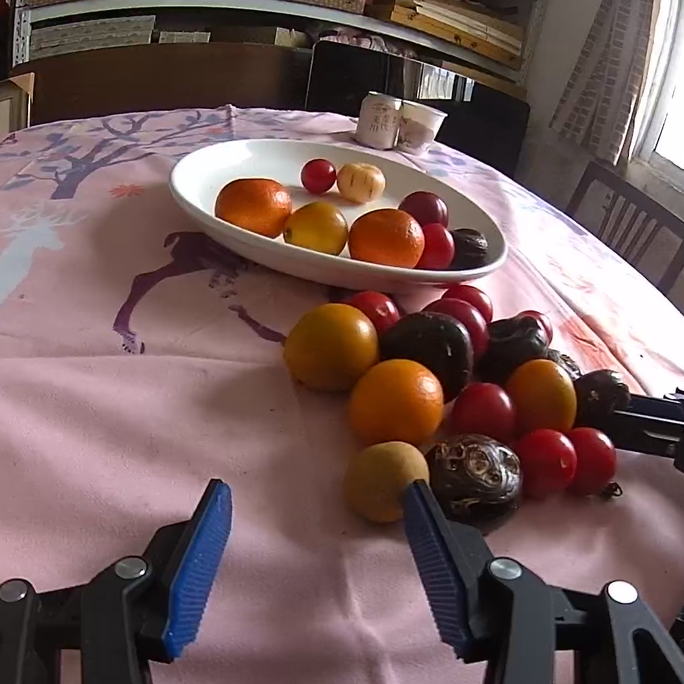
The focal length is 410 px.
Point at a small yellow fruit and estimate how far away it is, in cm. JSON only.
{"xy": [382, 483], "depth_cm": 12.7}
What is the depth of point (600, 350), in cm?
25.6
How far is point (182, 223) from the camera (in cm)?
26.8
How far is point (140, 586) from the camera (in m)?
0.070
